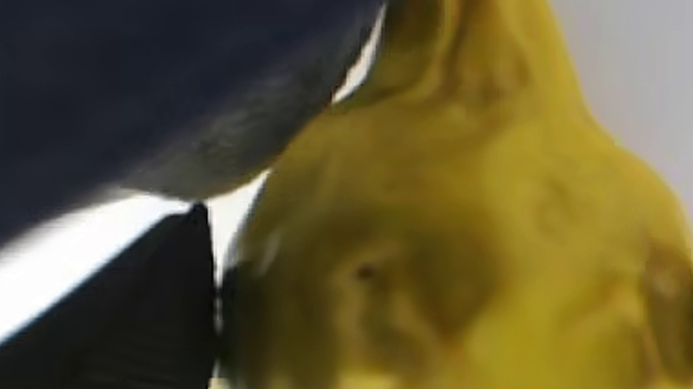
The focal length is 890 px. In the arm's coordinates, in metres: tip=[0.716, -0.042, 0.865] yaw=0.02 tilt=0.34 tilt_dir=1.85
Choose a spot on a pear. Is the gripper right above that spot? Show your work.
Pear: at (471, 371)
Going straight down, the gripper lands at: (466, 269)
Offset right in the image ≈ 0.002 m
Offset up in the image ≈ -0.007 m
Image right, in the arm's axes = (cos(yaw), sin(yaw)) = (cos(0.02), sin(0.02)) = (1.000, 0.020)
Image up, in the arm's axes = (-sin(yaw), cos(yaw)) = (-0.020, 1.000)
Move = offset right × image right + offset up × image up = 0.002 × (1.000, 0.020) + (-0.007) × (-0.020, 1.000) = (0.002, -0.007) m
Goal = tip + move = (0.716, -0.042) + (0.002, -0.007) = (0.718, -0.049) m
Length of the move = √(0.002² + (-0.007)²) = 0.007 m
Lined up (within 0.02 m)? 0.007 < 0.02, so yes
